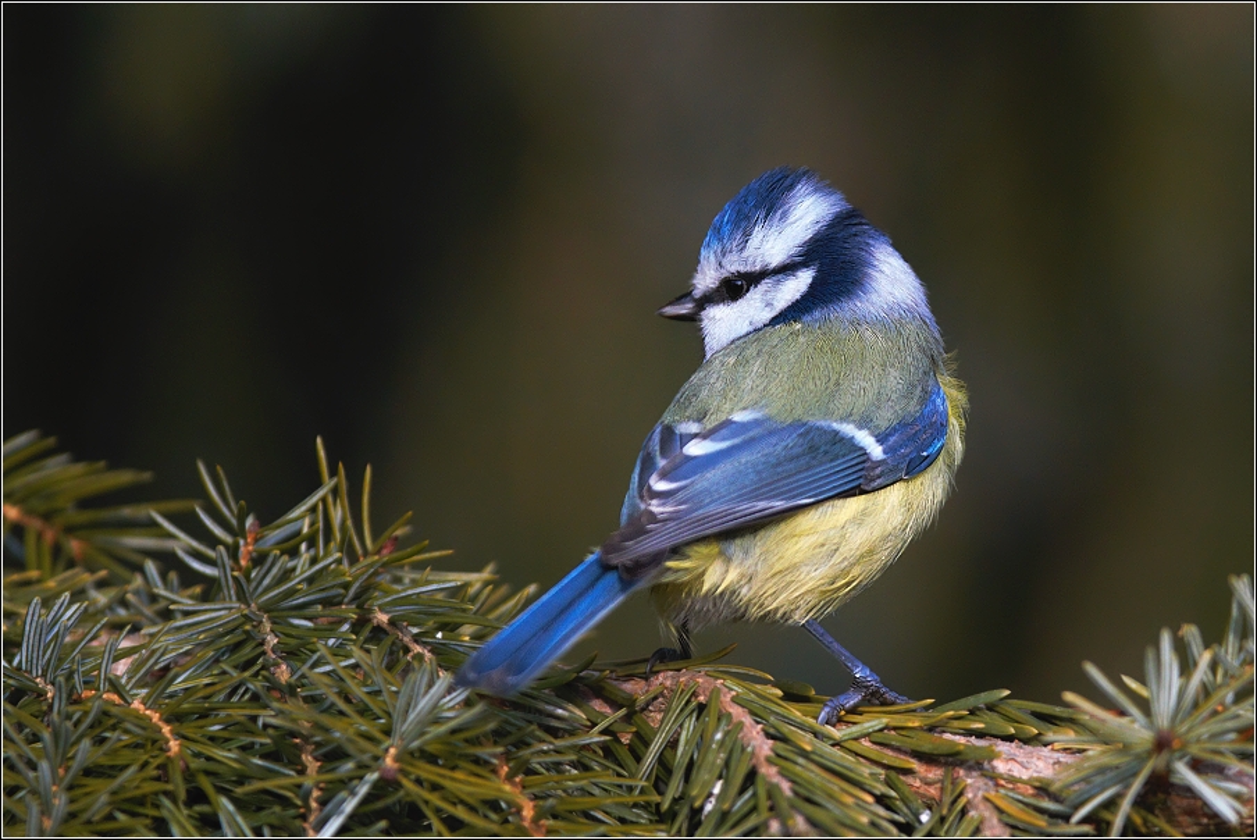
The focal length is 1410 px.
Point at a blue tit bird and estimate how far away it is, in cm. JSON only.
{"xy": [771, 444], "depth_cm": 20.9}
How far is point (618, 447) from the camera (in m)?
0.296
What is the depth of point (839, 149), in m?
0.306
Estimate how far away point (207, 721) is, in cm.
15.3
